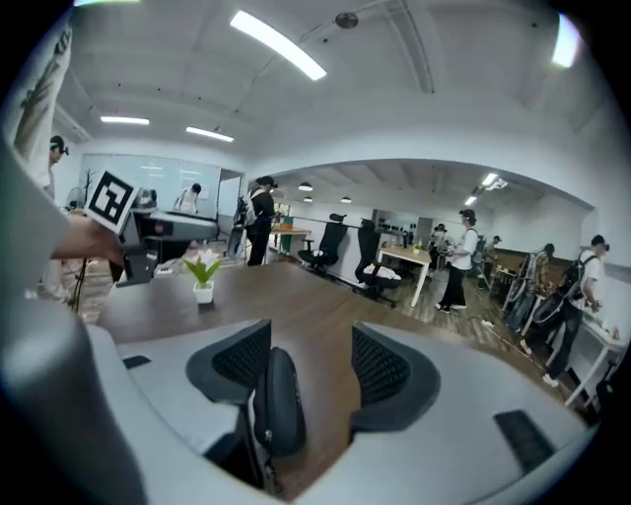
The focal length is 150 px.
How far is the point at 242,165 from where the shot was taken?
446.6 centimetres

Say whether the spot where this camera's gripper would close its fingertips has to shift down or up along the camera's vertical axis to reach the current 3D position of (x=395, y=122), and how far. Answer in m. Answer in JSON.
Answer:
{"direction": "up", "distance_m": 2.032}

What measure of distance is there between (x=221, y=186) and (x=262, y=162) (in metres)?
1.73

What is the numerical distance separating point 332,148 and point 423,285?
3576 millimetres

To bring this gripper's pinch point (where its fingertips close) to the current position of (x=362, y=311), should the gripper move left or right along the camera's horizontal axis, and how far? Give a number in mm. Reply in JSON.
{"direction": "right", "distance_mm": 172}

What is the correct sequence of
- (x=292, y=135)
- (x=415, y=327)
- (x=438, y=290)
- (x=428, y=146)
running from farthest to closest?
(x=292, y=135)
(x=438, y=290)
(x=428, y=146)
(x=415, y=327)

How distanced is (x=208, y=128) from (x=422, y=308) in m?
6.96

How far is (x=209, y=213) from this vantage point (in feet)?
13.53

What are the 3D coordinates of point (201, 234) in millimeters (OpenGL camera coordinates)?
(-149, 20, -171)

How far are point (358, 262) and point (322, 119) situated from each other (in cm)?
307.7

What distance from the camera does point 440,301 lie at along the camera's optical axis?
2.22 metres

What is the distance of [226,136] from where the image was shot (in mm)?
2916

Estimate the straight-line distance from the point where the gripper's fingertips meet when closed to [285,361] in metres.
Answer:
0.15

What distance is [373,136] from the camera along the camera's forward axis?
2017 millimetres

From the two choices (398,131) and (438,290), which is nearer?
(398,131)

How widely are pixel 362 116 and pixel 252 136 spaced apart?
3772mm

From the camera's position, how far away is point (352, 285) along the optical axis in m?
2.39

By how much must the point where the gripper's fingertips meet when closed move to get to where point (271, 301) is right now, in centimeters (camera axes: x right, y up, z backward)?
(-12.5, -11.4, -34.2)

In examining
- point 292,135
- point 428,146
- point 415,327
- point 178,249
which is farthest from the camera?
point 292,135

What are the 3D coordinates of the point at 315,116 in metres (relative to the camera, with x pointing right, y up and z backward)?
(0.039, 3.013, -2.735)

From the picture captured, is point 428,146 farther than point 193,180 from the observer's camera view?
No

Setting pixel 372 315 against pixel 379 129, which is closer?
pixel 372 315

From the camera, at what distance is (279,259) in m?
3.33

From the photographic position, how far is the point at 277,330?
330mm

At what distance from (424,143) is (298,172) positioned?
2745 mm

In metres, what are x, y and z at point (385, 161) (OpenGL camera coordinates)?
(1.155, 1.394, -2.028)

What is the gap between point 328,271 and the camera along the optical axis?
107.48 inches
